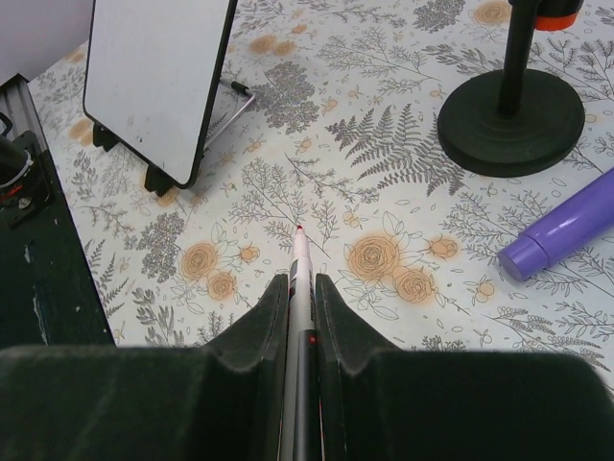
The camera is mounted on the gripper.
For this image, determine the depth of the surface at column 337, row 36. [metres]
Approximately 0.472 metres.
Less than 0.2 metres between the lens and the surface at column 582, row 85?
no
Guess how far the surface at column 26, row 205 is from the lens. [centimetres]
I'd estimate 50.2 centimetres.
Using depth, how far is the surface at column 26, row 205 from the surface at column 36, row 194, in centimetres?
Approximately 1.9 centimetres.
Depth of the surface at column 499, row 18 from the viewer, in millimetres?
The depth is 399 millimetres.
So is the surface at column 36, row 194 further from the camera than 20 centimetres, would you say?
yes
